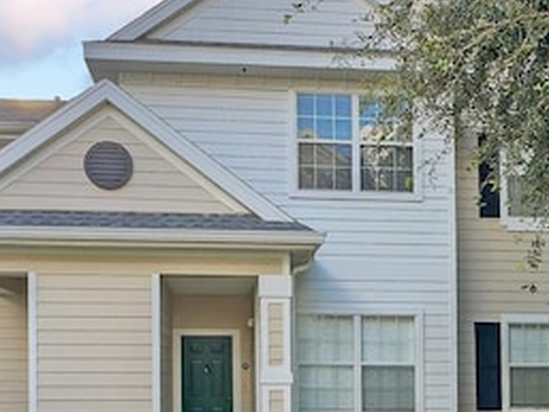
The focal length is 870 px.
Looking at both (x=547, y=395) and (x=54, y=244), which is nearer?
(x=54, y=244)

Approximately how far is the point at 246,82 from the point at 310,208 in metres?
2.10

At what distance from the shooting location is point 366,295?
12895 millimetres

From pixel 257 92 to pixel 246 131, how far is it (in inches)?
23.7

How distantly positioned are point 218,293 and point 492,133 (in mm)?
7322

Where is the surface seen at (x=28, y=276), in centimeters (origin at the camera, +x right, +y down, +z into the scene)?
(-304, 89, 1103)

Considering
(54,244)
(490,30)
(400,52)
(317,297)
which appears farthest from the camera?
(317,297)

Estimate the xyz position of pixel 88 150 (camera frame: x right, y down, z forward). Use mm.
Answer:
(-2345, -695, 11286)

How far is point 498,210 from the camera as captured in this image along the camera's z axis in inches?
526

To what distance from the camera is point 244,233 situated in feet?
35.2

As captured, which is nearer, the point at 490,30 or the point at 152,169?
the point at 490,30

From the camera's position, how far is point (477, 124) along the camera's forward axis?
767 cm

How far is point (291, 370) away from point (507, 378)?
3.99 metres

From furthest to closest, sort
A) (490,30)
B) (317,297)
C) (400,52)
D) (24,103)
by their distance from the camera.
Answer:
1. (24,103)
2. (317,297)
3. (400,52)
4. (490,30)

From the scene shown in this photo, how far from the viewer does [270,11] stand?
1316 centimetres

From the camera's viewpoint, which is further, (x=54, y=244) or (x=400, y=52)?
(x=54, y=244)

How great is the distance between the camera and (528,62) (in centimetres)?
645

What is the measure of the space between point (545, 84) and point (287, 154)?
732 cm

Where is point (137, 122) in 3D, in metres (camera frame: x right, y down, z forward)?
(-1.72, -1.05, 11.23)

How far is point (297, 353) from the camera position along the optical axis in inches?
504

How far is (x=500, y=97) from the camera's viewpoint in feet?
23.0

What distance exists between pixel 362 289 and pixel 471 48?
679cm

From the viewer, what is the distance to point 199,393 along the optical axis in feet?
45.6
